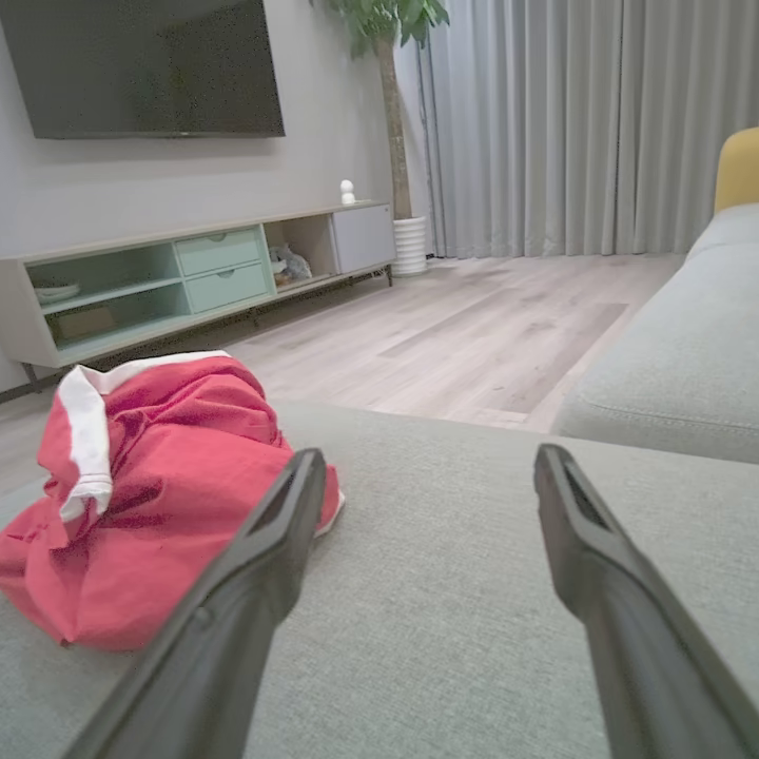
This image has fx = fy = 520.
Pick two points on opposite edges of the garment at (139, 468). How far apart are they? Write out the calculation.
Real size ≈ 20.3 cm
Opposite edges: (25, 616), (228, 354)
Apparent size = √((228 - 25)² + (616 - 354)²) = 331 px
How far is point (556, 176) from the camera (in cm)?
337.5
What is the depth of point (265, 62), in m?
2.431
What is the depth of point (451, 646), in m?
0.237
